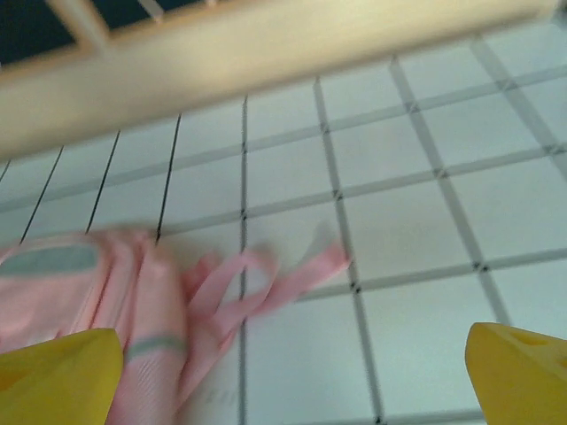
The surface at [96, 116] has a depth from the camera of 53.8 cm.
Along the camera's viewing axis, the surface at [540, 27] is 40.9 cm out.
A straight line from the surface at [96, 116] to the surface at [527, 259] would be 58.2 cm long.
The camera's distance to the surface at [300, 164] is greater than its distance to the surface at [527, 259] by 11.8 cm.
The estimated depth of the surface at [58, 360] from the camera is 7.3 cm.
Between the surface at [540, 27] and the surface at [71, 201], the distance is 61.8 cm.
